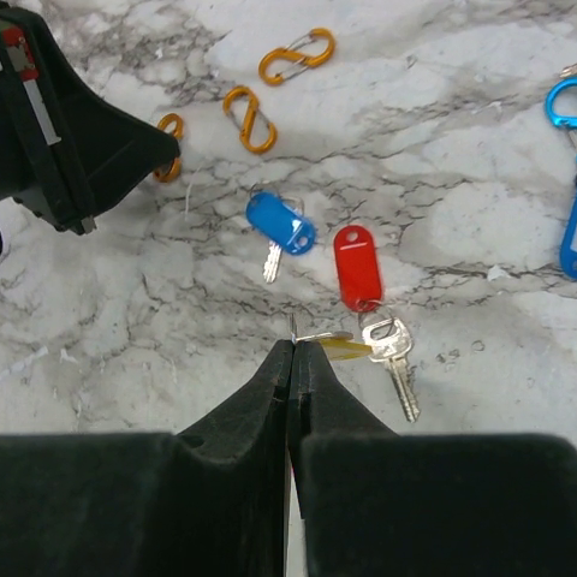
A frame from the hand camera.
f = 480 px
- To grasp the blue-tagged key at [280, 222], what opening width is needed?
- 22 mm.
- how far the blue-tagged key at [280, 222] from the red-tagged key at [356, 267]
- 53 mm.
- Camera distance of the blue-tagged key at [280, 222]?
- 273 mm.
